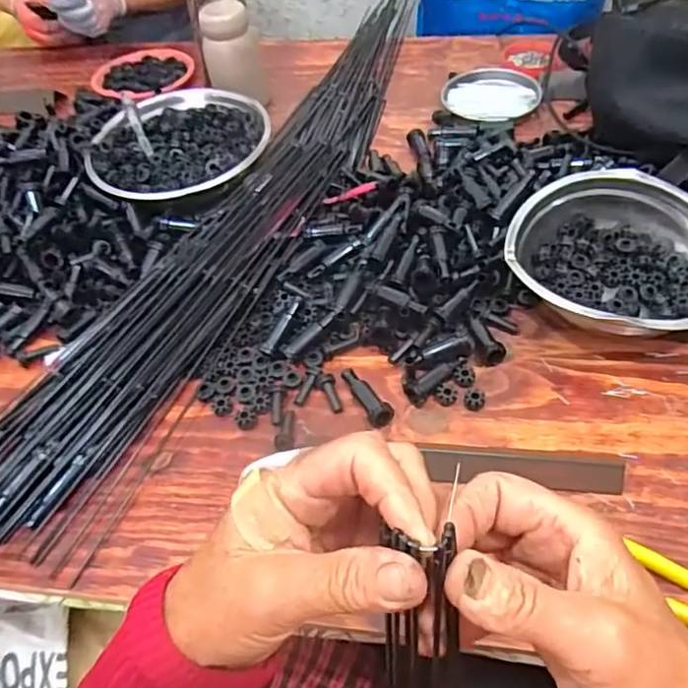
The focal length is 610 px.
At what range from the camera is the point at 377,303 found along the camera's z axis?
2.059ft

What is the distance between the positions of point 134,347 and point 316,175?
28.8cm

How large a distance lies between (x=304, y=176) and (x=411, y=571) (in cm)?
57.6

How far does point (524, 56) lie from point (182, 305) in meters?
0.681

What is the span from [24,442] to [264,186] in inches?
14.38

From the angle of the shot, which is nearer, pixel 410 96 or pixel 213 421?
pixel 213 421

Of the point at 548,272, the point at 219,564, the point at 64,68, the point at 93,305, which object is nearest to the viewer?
the point at 219,564

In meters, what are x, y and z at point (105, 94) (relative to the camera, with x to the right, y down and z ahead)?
(-0.382, -0.402, 1.002)

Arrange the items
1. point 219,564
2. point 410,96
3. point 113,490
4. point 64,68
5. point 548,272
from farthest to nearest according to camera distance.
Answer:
point 64,68, point 410,96, point 548,272, point 113,490, point 219,564

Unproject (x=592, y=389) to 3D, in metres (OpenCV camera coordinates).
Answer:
(0.227, 0.041, 0.548)

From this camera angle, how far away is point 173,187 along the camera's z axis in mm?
723

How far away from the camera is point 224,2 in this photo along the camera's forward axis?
848mm

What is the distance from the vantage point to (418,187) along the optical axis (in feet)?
2.288

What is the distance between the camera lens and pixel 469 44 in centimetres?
100.5

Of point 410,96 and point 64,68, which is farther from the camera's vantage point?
point 64,68

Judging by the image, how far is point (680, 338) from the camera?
573 millimetres

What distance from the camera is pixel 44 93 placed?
3.386 ft

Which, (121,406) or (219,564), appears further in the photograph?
(121,406)

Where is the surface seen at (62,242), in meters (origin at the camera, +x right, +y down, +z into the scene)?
(-0.315, -0.114, 0.701)

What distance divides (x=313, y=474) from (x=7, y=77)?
1177 mm

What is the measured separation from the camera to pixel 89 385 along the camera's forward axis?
577 mm

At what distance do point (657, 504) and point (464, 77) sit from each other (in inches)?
26.73

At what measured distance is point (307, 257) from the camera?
66.6 cm
